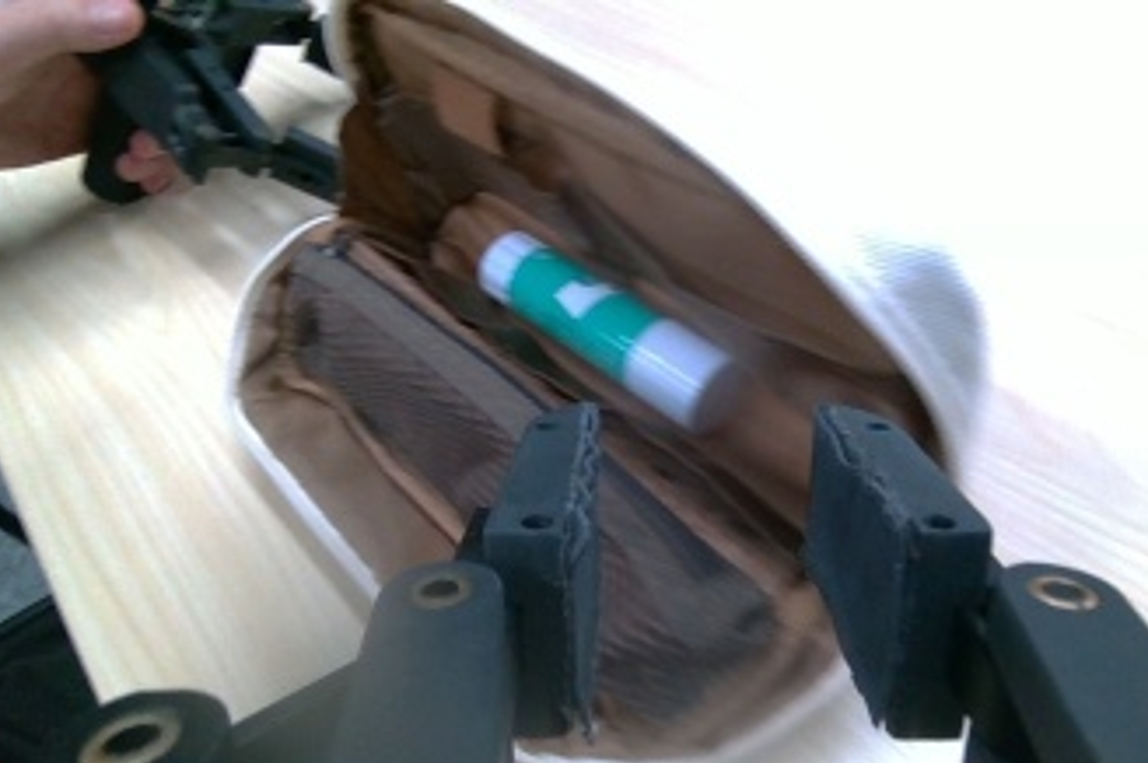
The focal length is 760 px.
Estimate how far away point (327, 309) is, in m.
0.231
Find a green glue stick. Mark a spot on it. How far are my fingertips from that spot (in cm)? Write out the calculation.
Where the fingertips would meet: at (698, 478), depth ~ 11.2 cm
Green glue stick: at (670, 365), depth ~ 19.0 cm
Ahead = object depth - fingertip depth = 19.0 - 11.2 = 7.8 cm
Right of the fingertips ~ -0.1 cm
Down from the fingertips ~ -2.2 cm
Total distance = sqrt(ahead**2 + right**2 + down**2) = sqrt(7.8**2 + (-0.1)**2 + (-2.2)**2) = 8.1 cm
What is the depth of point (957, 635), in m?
0.074
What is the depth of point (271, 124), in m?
0.393
